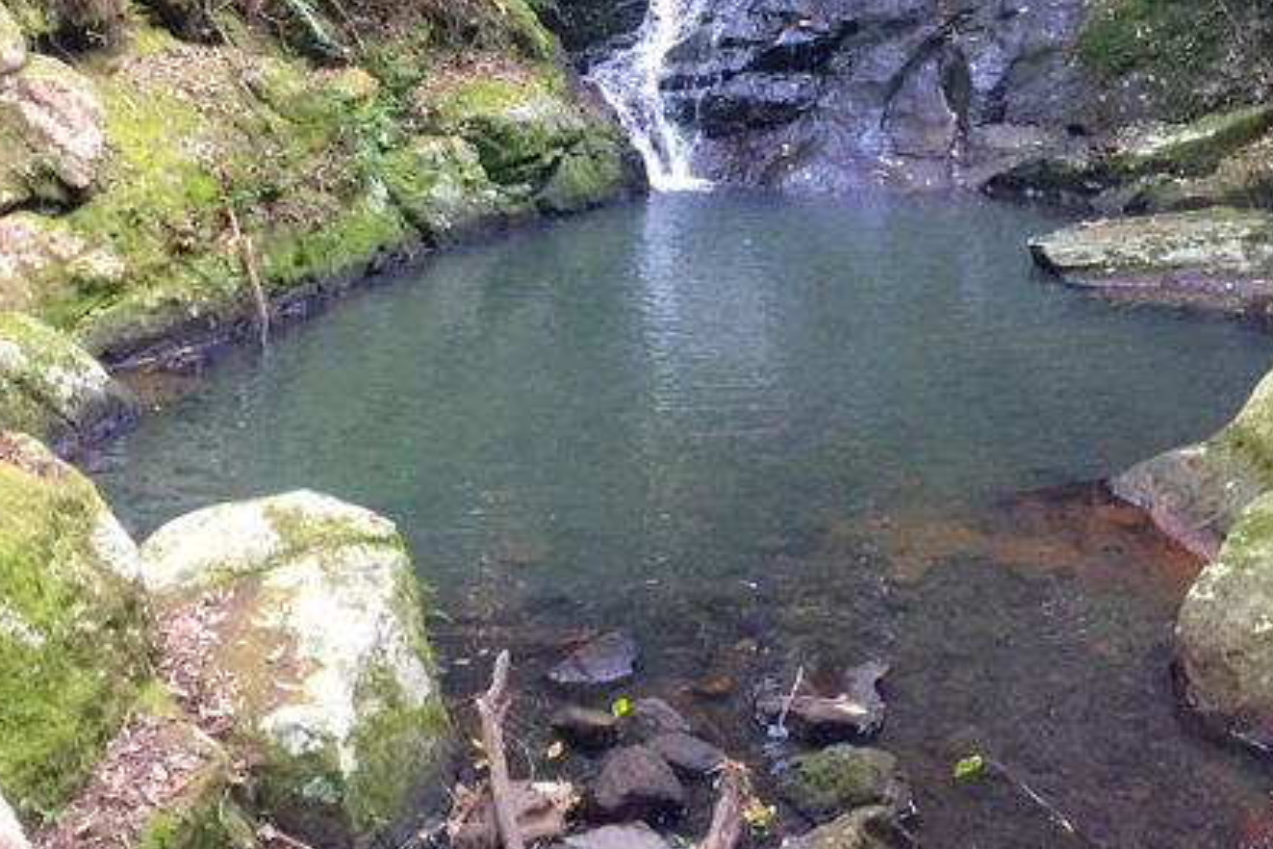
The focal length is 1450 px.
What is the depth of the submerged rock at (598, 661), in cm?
604.3
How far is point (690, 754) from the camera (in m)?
5.316
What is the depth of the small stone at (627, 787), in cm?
497.7
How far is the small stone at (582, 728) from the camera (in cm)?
546.1
